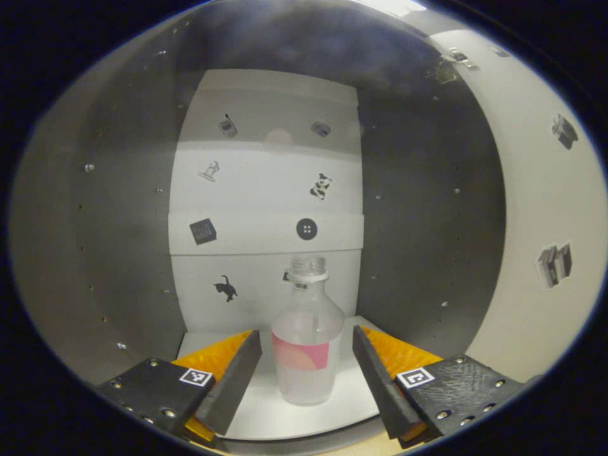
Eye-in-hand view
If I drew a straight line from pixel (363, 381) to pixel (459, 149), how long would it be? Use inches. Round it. 15 in
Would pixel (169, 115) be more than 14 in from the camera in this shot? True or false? false
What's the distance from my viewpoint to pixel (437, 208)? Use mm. 232 mm
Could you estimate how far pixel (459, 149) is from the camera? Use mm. 181 mm
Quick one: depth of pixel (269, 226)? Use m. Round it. 0.35 m
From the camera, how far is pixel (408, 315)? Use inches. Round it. 11 in
